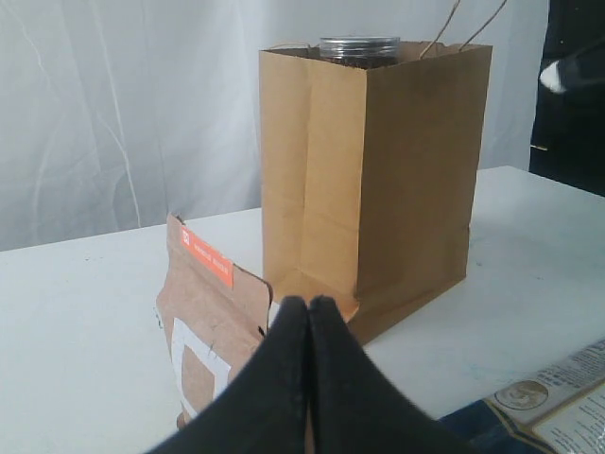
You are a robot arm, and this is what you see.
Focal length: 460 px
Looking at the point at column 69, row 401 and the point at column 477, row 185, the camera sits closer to the point at column 69, row 401.
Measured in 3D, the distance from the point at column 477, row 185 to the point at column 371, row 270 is 58 cm.
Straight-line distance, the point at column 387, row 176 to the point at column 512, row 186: 63 cm.
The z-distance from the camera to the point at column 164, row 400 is 39 cm.
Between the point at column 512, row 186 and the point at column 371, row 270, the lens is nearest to the point at column 371, row 270.
